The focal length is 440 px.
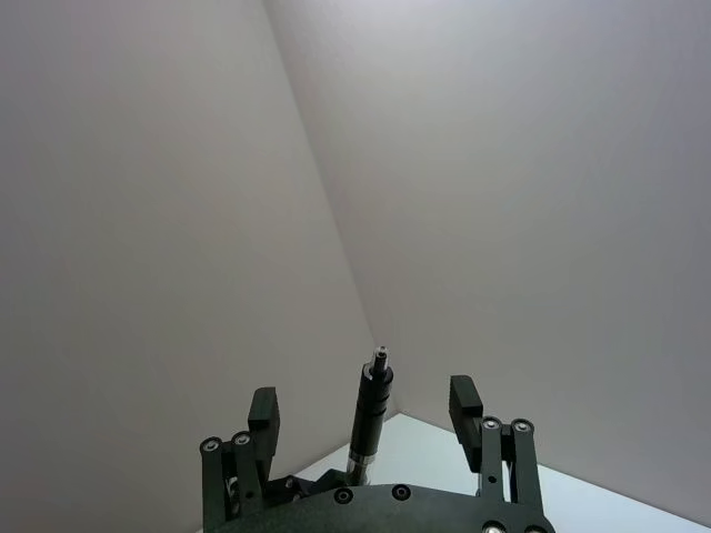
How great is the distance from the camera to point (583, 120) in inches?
17.27

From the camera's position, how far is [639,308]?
0.46m

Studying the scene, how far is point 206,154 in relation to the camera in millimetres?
720

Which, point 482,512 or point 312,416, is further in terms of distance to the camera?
point 312,416

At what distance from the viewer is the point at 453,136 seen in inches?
22.52

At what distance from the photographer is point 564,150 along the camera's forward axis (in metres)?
0.47

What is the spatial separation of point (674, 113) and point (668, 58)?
0.05 metres

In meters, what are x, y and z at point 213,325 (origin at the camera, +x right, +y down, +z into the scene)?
(-0.232, 0.098, 0.727)

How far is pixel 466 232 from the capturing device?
0.62 metres

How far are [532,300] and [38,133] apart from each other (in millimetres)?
714

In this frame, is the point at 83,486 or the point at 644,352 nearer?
the point at 644,352

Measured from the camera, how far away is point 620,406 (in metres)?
0.52

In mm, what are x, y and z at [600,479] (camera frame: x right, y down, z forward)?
(330, 283, 577)

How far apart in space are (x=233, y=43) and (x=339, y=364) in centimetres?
61.2

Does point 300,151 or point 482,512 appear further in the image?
point 300,151

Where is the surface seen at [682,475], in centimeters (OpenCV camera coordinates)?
(37.0, 23.5, 48.8)

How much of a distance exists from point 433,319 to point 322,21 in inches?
20.36

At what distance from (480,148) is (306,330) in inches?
17.87

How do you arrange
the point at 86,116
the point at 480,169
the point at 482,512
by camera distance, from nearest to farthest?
the point at 482,512, the point at 480,169, the point at 86,116

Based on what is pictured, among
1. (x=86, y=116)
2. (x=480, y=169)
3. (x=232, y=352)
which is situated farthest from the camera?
(x=232, y=352)

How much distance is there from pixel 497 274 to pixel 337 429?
18.02 inches

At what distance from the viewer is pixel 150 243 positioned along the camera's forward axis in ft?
2.22

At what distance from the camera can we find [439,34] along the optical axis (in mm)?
532
